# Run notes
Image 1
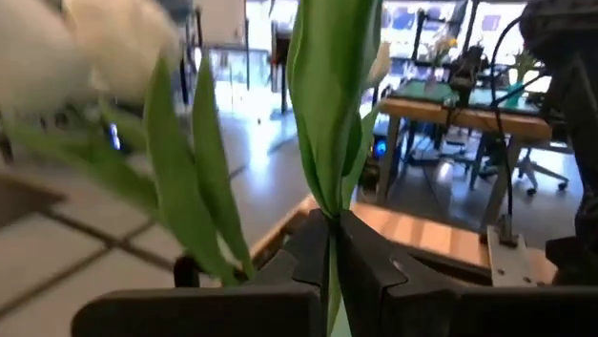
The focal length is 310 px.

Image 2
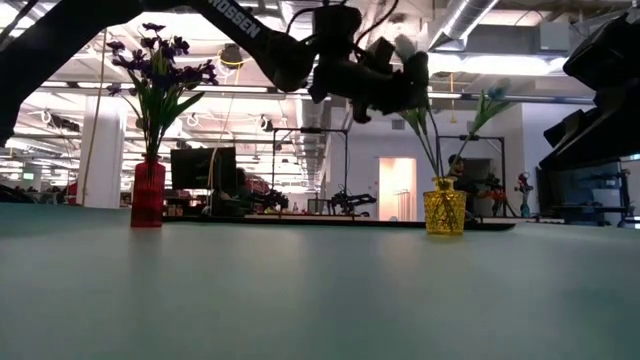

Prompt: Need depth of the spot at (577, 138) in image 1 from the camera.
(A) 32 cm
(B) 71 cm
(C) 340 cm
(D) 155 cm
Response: A

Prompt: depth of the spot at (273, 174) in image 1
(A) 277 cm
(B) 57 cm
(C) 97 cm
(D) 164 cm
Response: A

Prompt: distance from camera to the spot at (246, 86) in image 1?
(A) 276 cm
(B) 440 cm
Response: B

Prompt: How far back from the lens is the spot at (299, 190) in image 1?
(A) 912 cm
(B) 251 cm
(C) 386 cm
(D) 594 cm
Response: B

